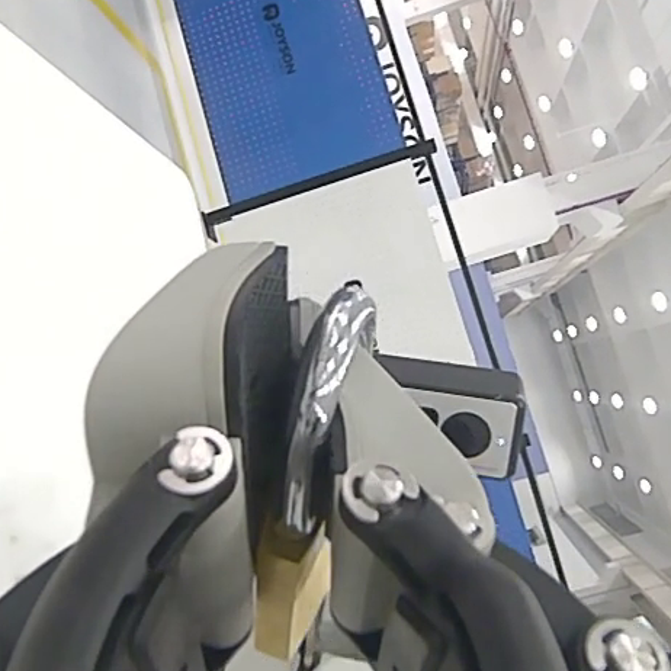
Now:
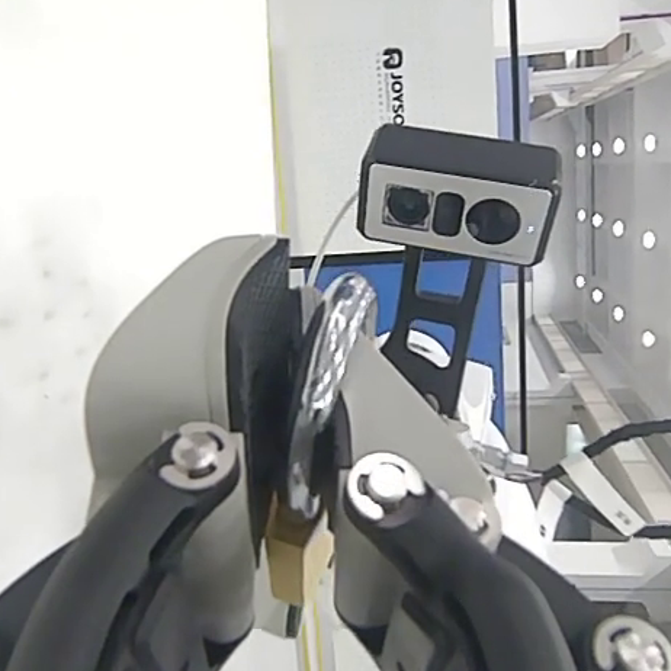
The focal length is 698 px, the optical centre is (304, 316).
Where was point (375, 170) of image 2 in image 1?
hidden
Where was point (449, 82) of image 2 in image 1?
[411, 298]
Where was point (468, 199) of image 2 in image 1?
moved
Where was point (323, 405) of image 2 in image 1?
moved
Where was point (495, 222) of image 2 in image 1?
moved
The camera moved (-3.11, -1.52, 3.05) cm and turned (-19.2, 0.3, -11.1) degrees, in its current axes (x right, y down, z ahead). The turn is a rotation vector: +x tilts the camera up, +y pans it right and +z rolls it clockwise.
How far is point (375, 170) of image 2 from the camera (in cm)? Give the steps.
Same point in image 1: hidden, so can't triangulate
Depth by eye: about 23.4 cm
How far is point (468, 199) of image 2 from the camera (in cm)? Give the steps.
Same point in image 1: it moved, so can't triangulate
Depth by eye: about 22.7 cm
